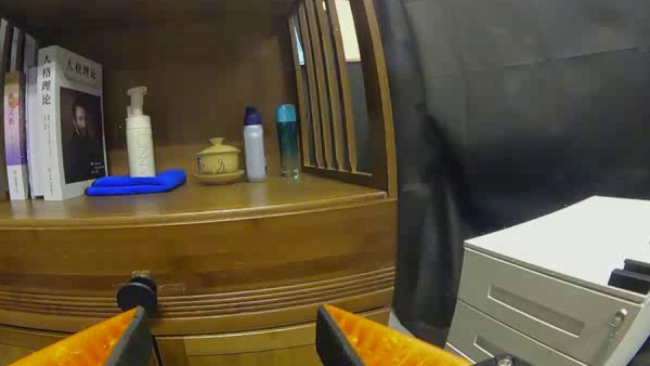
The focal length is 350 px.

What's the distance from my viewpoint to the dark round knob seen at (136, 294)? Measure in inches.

About 10.8 in.

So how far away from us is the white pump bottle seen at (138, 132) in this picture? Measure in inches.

It's 20.5 in away.

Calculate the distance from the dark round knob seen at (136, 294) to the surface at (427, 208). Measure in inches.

They're about 46.1 in apart.

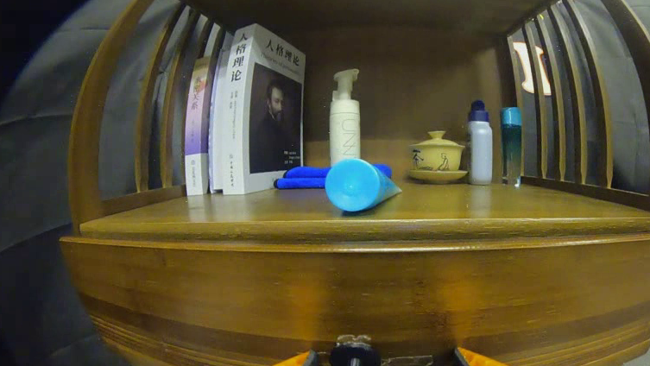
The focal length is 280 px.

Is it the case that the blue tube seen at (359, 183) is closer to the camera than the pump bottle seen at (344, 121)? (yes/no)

yes

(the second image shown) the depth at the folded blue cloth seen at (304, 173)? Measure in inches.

About 14.5 in.

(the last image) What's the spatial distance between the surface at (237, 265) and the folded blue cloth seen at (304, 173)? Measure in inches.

9.4 in or so.

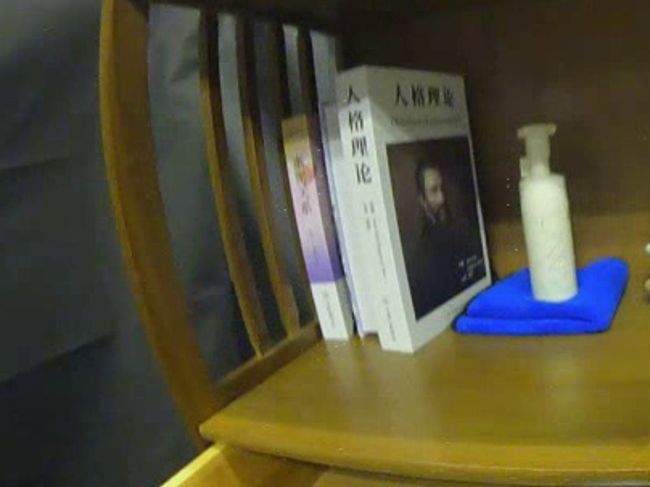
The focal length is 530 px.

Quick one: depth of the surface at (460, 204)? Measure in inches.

Depth: 20.2 in.

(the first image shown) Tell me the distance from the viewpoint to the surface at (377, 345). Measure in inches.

Roughly 4.5 in from the viewpoint.

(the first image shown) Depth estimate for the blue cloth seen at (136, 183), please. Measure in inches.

I'd estimate 19.1 in.

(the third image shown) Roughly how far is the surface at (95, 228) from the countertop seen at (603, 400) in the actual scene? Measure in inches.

36.8 in or so.

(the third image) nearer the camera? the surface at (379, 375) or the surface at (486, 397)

The surface at (486, 397) is closer to the camera.

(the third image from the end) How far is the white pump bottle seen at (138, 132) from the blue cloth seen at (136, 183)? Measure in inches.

4.2 in

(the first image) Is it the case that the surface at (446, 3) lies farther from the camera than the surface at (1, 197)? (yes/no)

yes

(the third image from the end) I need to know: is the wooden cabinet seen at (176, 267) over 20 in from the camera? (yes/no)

no

